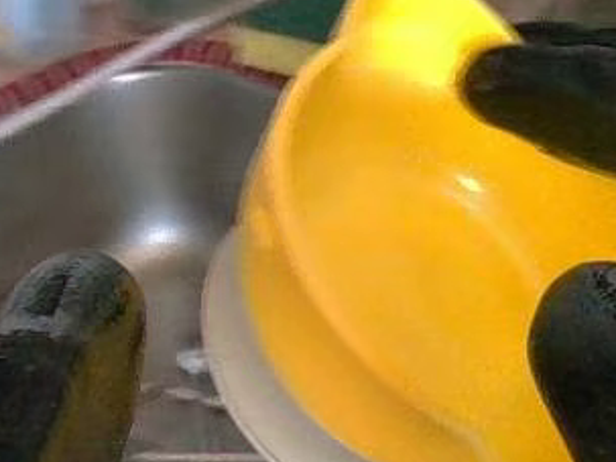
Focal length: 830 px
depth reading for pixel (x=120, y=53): 51 centimeters
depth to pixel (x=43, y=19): 49 centimeters
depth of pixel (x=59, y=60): 51 centimeters
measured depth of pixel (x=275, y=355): 17 centimeters
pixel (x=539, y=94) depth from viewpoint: 20 centimeters
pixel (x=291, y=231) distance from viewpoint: 15 centimeters
